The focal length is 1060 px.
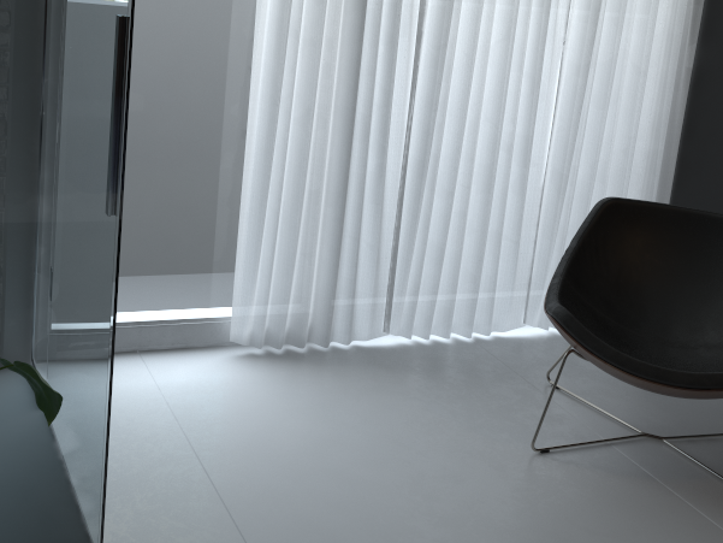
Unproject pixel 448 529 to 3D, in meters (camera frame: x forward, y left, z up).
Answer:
(2.87, -0.22, -0.67)

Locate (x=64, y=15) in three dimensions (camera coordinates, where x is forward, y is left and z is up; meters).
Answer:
(2.10, 0.60, 0.52)

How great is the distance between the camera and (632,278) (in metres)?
3.65

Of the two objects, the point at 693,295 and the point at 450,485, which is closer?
the point at 450,485

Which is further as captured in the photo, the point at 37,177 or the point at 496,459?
the point at 496,459

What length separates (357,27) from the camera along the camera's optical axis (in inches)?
140

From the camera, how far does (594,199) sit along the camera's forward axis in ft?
14.0

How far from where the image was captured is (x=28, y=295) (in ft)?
7.42

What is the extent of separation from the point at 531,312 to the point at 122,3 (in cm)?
255

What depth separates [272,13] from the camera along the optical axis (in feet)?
11.4

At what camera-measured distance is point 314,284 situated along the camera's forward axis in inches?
153

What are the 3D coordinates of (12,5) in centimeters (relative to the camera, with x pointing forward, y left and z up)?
(205, 70, 53)

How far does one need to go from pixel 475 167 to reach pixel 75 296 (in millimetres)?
2052

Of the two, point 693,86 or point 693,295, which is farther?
point 693,86

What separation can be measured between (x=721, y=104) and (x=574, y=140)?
59 centimetres

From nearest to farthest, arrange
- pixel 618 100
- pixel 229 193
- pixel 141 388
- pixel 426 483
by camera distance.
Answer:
pixel 426 483 → pixel 141 388 → pixel 229 193 → pixel 618 100

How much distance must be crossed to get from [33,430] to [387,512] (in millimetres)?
1005

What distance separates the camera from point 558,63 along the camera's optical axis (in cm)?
397

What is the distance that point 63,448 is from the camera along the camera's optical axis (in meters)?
2.41

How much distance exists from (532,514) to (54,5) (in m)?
1.85

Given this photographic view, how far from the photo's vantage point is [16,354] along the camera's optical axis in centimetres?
229

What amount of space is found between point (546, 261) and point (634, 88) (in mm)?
754

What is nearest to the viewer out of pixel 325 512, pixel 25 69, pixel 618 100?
pixel 25 69
